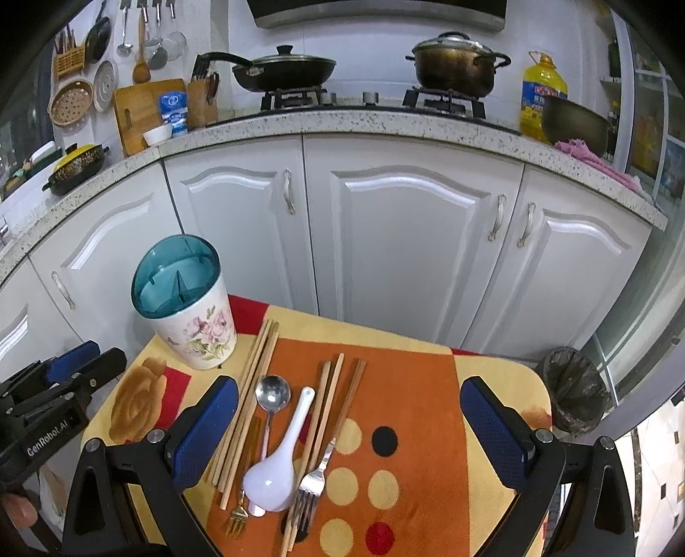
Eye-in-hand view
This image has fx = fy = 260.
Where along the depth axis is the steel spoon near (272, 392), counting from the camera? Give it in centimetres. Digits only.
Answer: 27
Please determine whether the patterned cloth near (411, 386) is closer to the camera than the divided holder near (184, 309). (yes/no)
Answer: no
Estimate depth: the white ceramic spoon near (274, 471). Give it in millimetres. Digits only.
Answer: 213
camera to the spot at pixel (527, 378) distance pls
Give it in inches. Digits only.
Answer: 11
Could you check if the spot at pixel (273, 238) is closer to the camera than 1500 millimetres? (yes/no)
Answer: yes
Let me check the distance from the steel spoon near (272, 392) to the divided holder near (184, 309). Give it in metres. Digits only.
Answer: 0.13
